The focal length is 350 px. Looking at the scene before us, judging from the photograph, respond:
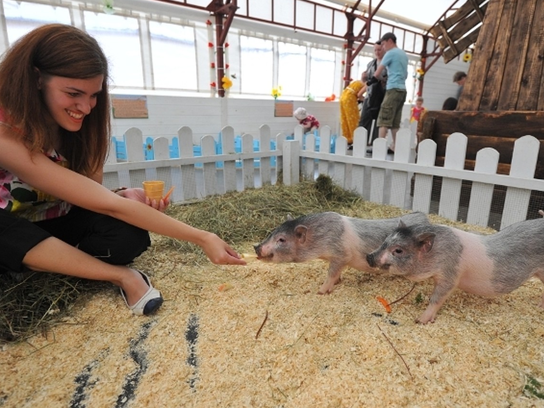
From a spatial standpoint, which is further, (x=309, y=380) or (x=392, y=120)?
(x=392, y=120)

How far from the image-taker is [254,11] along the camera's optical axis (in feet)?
24.2

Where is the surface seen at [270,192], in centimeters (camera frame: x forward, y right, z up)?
(336, -2, 11)

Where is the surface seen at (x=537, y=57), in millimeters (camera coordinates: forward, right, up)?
(2904, 2208, 1215)

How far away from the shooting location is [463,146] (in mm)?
2720

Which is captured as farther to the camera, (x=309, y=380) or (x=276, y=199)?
(x=276, y=199)

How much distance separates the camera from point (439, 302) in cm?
148

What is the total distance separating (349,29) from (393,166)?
23.1 ft

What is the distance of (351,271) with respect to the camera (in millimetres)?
2071

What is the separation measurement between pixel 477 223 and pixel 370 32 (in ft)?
26.8

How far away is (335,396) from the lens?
1.15 m

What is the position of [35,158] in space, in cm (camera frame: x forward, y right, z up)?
(139, -93, 18)

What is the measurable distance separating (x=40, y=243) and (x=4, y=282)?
40 cm

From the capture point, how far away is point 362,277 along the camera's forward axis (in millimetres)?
1972

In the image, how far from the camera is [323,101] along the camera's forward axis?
941 centimetres

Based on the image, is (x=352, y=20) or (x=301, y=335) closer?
(x=301, y=335)

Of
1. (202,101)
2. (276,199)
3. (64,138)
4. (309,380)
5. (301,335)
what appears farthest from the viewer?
(202,101)

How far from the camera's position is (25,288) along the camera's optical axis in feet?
5.39

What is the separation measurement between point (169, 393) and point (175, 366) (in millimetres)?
128

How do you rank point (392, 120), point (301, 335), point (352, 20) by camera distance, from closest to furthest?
1. point (301, 335)
2. point (392, 120)
3. point (352, 20)

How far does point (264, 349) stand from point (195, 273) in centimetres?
80

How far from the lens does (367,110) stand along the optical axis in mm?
5431

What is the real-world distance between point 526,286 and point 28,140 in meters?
2.47
